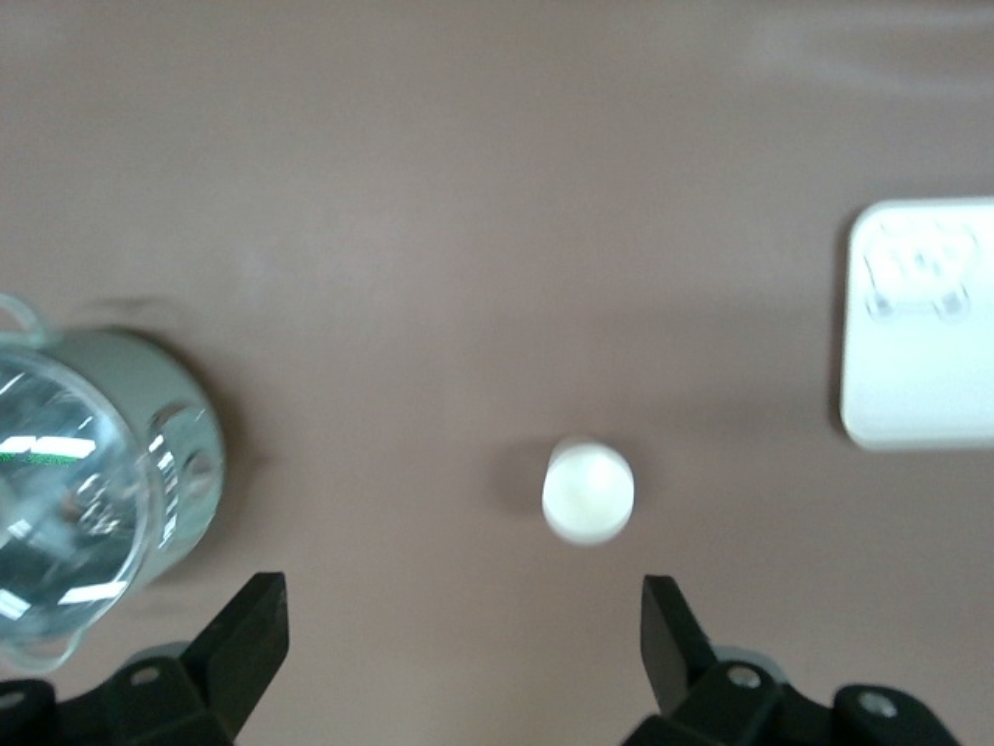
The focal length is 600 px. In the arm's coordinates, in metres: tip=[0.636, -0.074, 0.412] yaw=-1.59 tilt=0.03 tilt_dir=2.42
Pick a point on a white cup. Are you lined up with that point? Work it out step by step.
White cup: at (587, 493)
Where the gripper would land: (501, 395)
Offset right in the image ~ 0.074 m
Offset up in the image ~ -0.076 m
Image right, in the arm's axes = (cos(yaw), sin(yaw)) = (cos(-1.59), sin(-1.59)) = (-0.019, -1.000)
Image up, in the arm's axes = (-sin(yaw), cos(yaw)) = (1.000, -0.019)
Move = offset right * image right + offset up * image up = 0.074 * (-0.019, -1.000) + (-0.076) * (1.000, -0.019) = (-0.077, -0.073) m
Target = tip + move = (0.636, -0.074) + (-0.077, -0.073) = (0.559, -0.147) m
Distance to move = sqrt((-0.077)**2 + (-0.073)**2) = 0.106 m
Lined up (within 0.02 m)? 0.106 >= 0.02, so no
